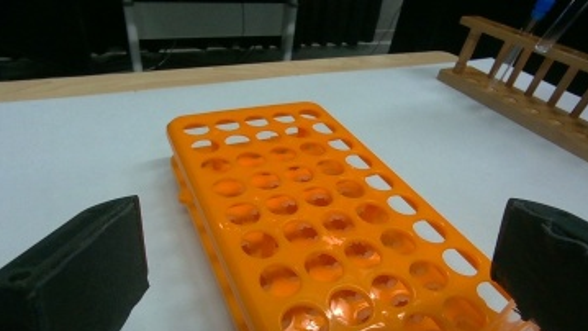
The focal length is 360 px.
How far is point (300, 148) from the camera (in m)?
0.245
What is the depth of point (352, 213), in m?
0.195
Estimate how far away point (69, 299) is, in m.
0.061
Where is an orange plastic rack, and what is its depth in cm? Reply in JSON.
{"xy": [352, 277], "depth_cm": 16.2}
